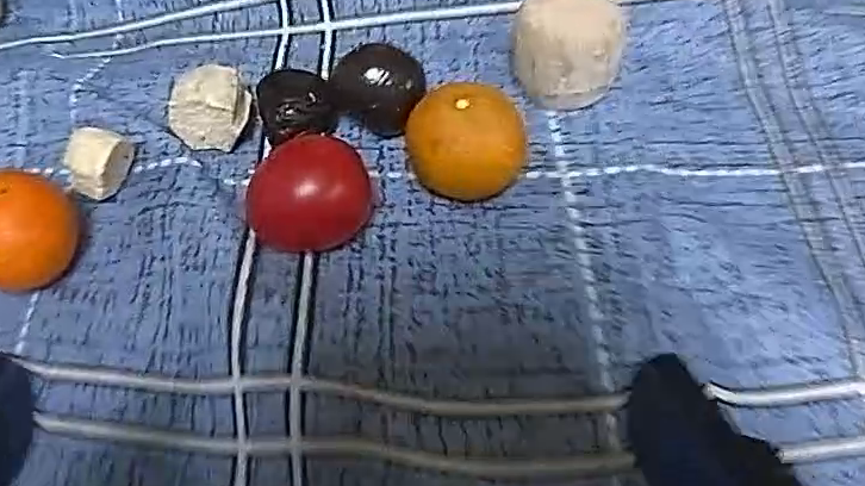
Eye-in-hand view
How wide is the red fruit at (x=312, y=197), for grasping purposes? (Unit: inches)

My estimate is 1.3in.

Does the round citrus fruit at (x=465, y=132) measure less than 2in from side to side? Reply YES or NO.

YES

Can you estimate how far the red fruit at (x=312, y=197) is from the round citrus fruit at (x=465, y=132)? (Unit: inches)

Roughly 1.6in in a straight line.

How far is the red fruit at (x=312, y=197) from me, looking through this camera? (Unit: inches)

7.1in, roughly.

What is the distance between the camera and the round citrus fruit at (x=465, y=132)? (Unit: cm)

Roughly 18.4cm from the viewpoint.

